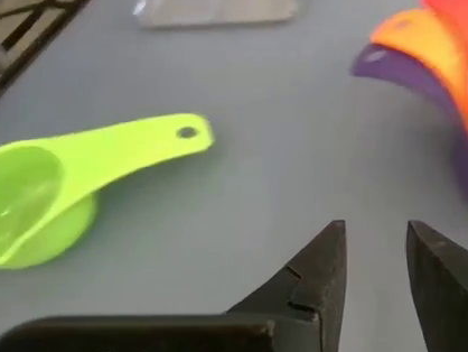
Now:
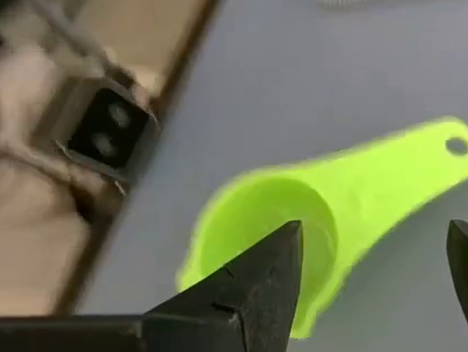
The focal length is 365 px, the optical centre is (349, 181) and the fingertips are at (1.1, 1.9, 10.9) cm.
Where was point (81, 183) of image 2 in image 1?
out of view
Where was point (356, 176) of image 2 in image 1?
[93, 146]
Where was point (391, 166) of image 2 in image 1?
[124, 141]
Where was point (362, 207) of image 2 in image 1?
[89, 168]
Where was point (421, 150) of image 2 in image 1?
[156, 132]
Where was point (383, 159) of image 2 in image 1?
[120, 136]
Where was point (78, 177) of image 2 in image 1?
out of view
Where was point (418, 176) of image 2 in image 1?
[143, 149]
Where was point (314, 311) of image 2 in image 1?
[19, 243]
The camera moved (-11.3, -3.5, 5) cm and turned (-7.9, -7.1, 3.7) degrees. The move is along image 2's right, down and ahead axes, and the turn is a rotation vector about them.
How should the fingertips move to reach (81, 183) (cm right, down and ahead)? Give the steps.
Same point in image 1: out of view, so can't triangulate
Depth by eye ≈ 20.4 cm
Right of the camera ≈ -15.2 cm
Down from the camera ≈ 0.1 cm
Offset = (right, down, depth) - fingertips = (-15.2, 0.1, 20.4) - (1.1, 1.9, 10.9) = (-16.3, -1.8, 9.5) cm
Between the fingers? no
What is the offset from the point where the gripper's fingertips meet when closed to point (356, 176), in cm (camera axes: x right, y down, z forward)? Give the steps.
Same point in image 1: (93, 146)
Lens distortion: small
Without the rotation = (93, 146) rotated by (7.9, 7.1, -3.7) degrees = (148, 113)
Disparity in x = 148 - 356 = -208 px
Pixels from centre = 148 - 349 = -201 px
Depth = (focal length · move right - pixels from centre · move ahead) / disparity = (365 · (-11.3) - (-201) · 5) / (-208) = (-4124.5 - (-1005)) / (-208) = -3119.5 / (-208) = 15.0 cm
Right of the camera = (x - centre x) · depth / focal length = (356 - 349) · 15.0 / 365 = 0.3 cm
Down from the camera = (y - centre y) · depth / focal length = (176 - 181) · 15.0 / 365 = -0.2 cm
Offset = (right, down, depth) - fingertips = (0.3, -0.2, 15.0) - (1.1, 1.9, 10.9) = (-0.8, -2.1, 4.1) cm
Between the fingers? no
